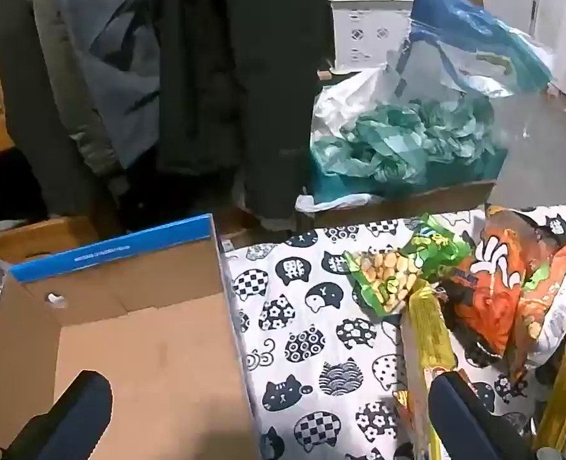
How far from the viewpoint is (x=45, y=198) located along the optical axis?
59.4cm

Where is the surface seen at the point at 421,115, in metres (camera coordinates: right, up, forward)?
(0.216, 0.181, 0.561)

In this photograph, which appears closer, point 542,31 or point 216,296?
point 216,296

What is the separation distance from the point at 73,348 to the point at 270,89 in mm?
387

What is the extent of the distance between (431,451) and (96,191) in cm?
62.9

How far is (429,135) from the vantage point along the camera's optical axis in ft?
1.761

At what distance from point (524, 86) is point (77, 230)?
88.3 centimetres

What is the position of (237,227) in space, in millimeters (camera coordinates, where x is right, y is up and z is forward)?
(-94, 6, 805)

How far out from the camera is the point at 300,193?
0.566 metres

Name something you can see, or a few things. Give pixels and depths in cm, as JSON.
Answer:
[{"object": "empty cardboard box", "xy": [143, 374], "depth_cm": 34.6}, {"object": "table", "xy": [321, 278], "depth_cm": 39.6}]

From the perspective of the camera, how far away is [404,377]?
32.5cm

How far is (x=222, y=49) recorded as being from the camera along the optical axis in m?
0.566

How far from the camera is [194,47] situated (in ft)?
1.775

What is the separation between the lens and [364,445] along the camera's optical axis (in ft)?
0.895

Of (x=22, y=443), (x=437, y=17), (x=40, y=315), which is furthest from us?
(x=437, y=17)

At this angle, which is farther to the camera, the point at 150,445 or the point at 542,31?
the point at 542,31

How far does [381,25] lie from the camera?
0.677 metres

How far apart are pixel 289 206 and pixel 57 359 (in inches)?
14.48
